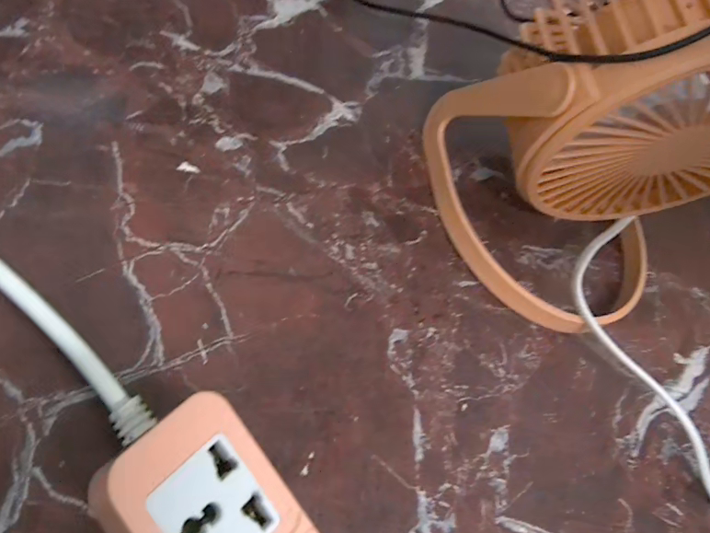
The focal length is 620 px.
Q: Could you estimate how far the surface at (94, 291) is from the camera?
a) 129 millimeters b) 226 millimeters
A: b)
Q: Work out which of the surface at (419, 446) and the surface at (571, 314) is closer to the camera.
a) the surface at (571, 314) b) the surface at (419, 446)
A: b)
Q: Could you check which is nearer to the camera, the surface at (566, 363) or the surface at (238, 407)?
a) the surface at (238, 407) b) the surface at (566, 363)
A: a)
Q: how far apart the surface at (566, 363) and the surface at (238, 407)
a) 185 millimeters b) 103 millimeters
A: a)
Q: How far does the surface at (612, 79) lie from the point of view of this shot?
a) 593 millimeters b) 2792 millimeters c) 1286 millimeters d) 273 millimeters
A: d)
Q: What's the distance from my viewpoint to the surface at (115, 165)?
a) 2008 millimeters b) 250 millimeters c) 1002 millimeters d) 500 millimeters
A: b)
